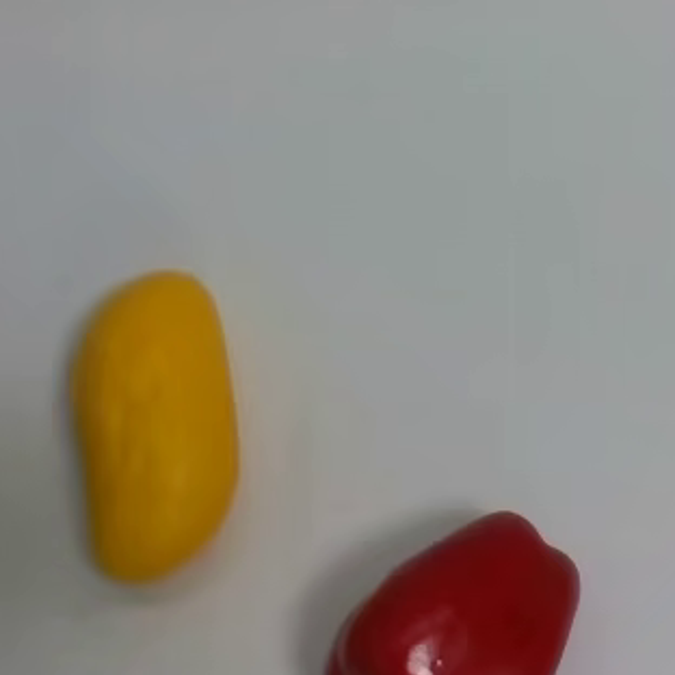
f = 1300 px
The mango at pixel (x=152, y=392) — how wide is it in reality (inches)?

2.3 inches

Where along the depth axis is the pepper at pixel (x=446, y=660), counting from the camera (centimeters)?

41.5 centimeters

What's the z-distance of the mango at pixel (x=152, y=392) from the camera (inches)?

19.2 inches

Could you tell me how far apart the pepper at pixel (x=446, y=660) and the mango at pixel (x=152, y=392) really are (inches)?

6.0 inches

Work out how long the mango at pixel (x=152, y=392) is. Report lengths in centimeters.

11.6 centimeters

